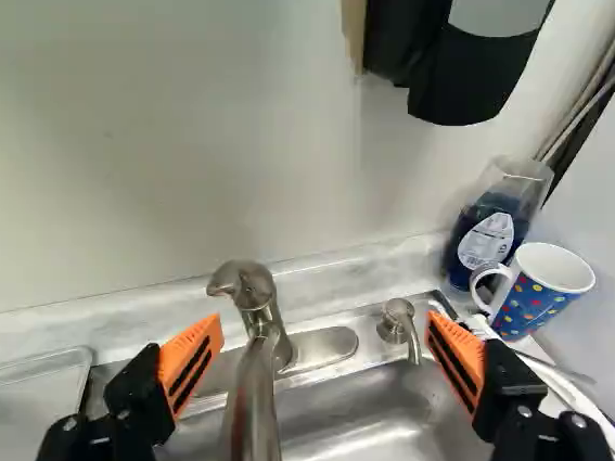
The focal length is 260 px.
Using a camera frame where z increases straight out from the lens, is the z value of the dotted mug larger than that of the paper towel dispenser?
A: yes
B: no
A: yes
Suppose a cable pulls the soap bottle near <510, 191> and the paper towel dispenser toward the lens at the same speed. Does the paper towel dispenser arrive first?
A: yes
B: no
A: yes
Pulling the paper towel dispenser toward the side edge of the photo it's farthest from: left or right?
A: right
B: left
B: left
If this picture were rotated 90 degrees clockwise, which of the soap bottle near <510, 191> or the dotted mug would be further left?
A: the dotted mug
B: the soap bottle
A: the dotted mug
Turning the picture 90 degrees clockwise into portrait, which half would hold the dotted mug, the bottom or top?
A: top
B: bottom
B: bottom
